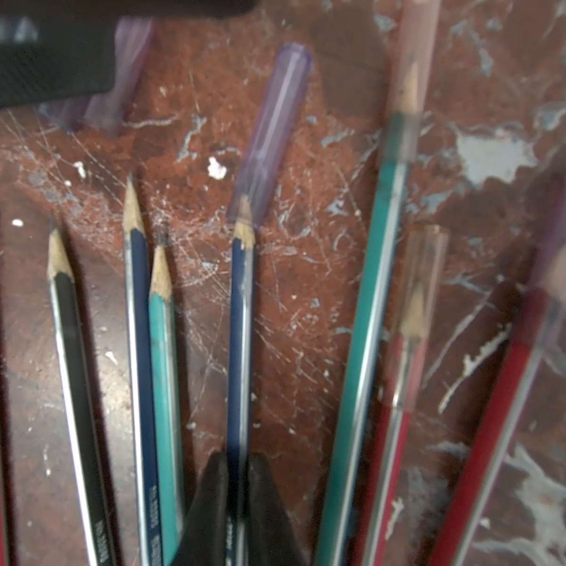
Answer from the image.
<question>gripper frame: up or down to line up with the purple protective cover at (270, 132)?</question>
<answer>up</answer>
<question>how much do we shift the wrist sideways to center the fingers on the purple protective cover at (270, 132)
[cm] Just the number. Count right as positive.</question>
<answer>0.9</answer>
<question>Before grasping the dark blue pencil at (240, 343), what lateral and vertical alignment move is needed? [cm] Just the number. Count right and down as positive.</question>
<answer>0.1, -3.2</answer>
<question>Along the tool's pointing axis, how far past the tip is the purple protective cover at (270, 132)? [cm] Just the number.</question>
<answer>4.0</answer>
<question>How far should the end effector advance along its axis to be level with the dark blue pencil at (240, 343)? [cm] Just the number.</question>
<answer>1.4</answer>
